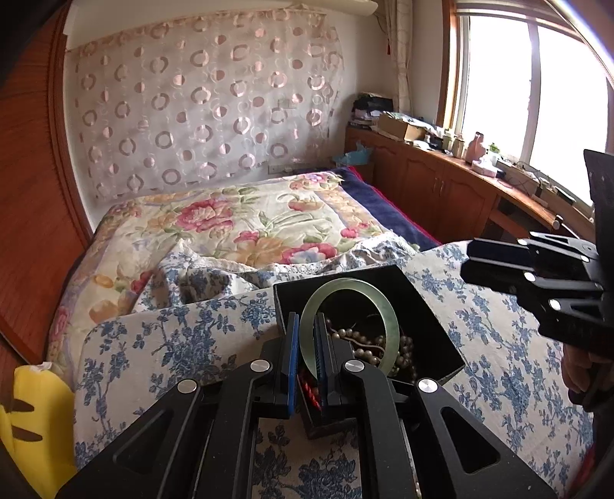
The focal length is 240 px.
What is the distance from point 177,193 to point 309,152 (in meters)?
1.248

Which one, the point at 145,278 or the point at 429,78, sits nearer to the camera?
the point at 145,278

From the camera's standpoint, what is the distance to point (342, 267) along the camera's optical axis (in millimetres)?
650

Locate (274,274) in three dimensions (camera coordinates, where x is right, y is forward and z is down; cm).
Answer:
(-8.1, 58.9, 3.3)

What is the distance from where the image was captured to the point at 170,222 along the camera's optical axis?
0.915 metres

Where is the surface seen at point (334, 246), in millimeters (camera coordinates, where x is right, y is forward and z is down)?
(94, 795, -50)

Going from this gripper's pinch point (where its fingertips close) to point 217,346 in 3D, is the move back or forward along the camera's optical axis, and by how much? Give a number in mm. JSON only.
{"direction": "forward", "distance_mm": 80}

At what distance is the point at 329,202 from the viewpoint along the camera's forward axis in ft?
3.552

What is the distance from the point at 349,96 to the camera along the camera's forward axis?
5.690 feet

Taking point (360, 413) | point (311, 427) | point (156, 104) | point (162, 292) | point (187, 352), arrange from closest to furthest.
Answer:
point (360, 413)
point (311, 427)
point (187, 352)
point (162, 292)
point (156, 104)

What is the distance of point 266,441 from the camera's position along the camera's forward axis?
5.68 inches

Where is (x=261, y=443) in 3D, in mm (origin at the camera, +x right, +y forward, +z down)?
(-36, 142, 143)

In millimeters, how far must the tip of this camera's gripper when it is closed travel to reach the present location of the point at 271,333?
109

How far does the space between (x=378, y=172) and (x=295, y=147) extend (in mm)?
738

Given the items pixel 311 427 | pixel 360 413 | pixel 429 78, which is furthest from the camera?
pixel 429 78

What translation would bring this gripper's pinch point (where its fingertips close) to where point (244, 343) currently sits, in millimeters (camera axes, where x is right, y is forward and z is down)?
(-60, 85, 46)

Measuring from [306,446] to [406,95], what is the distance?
226.0cm

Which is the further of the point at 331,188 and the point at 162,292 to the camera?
the point at 331,188

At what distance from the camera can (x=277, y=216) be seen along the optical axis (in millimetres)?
967

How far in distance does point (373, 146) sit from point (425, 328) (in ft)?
6.137

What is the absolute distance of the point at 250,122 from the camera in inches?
63.48

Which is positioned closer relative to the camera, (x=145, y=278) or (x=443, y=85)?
(x=145, y=278)

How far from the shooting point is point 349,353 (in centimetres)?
8.8

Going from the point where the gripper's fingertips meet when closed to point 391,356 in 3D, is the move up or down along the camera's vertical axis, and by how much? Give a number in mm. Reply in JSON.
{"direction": "down", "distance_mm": 22}

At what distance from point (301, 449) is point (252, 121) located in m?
1.987

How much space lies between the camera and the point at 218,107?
1.432 meters

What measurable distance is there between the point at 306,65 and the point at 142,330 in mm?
2065
